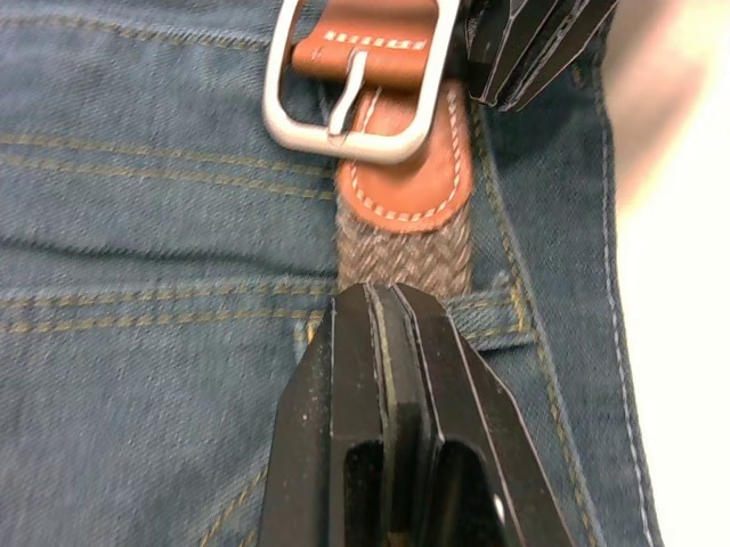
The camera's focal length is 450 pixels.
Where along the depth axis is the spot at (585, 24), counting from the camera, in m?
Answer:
It's 0.085 m away.
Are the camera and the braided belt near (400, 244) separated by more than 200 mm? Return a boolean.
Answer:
false
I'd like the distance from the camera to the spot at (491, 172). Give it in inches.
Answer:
Around 4.5 in.
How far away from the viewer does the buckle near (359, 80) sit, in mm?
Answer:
The buckle near (359, 80) sits about 98 mm away.
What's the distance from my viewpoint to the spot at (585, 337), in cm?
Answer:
Estimated at 10.6 cm.
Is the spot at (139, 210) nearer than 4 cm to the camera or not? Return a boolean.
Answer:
false
